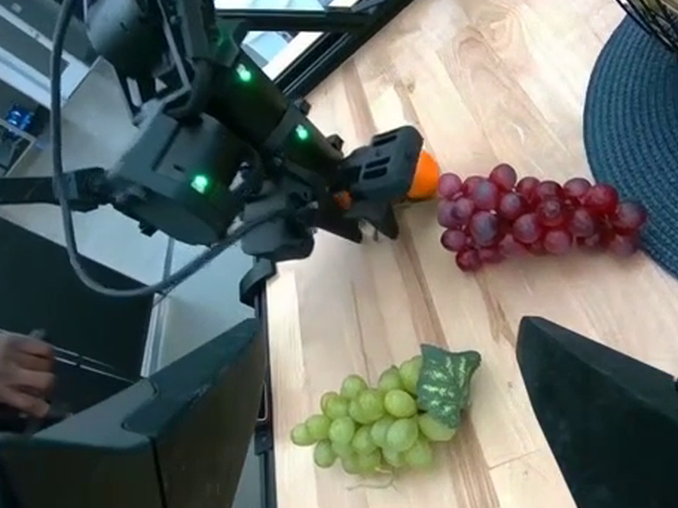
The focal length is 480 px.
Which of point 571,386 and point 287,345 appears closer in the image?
point 571,386

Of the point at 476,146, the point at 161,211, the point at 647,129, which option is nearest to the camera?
the point at 161,211

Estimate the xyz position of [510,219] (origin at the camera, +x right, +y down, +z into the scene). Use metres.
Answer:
(0.112, -0.023, 0.313)

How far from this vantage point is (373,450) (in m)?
0.313

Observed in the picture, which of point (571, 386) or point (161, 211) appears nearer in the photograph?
point (571, 386)

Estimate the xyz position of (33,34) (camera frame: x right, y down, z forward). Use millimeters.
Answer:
(-3286, -2358, 5141)

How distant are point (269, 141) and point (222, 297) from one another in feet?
6.417

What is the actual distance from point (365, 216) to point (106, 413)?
0.327 metres

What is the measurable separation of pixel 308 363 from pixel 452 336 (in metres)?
0.147

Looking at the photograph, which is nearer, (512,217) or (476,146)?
(512,217)

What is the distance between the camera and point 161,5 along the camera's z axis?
266 millimetres

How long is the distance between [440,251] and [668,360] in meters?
0.178

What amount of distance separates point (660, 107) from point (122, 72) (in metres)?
0.357

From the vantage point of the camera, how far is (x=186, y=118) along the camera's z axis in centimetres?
28.9

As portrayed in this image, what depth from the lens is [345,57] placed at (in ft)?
2.131

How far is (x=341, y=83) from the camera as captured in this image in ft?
2.073

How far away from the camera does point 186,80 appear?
27.9cm

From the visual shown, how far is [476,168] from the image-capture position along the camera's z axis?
0.409 m

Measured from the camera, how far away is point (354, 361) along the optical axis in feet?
1.320

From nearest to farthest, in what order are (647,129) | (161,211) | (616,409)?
(616,409) → (161,211) → (647,129)

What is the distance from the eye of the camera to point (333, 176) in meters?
0.371

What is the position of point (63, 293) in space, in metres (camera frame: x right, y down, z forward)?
(-1.272, 0.181, 2.212)

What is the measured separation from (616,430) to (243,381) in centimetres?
6.2
